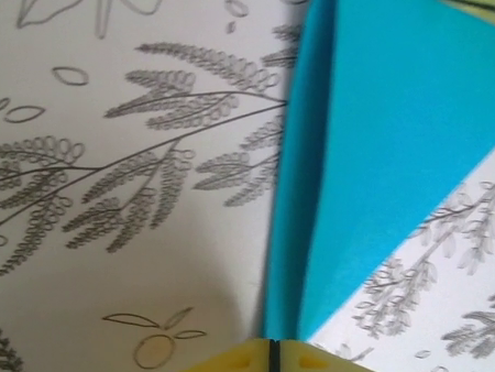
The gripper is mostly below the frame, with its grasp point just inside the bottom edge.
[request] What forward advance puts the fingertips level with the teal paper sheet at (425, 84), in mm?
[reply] 43 millimeters
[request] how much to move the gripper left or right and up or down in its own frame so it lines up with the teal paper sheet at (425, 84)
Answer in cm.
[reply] right by 3.9 centimeters and up by 5.1 centimeters
